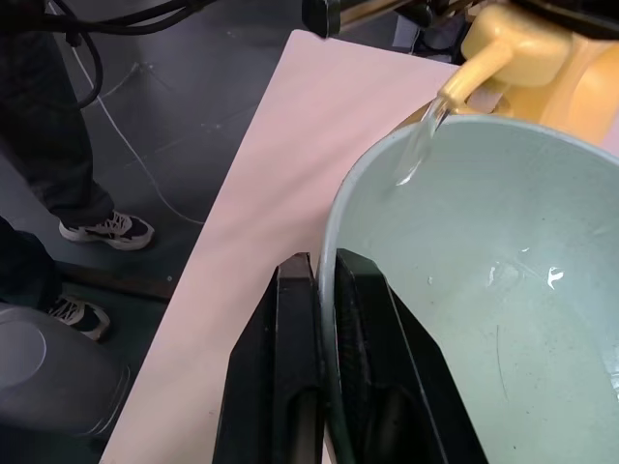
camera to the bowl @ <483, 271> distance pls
14.3 centimeters.
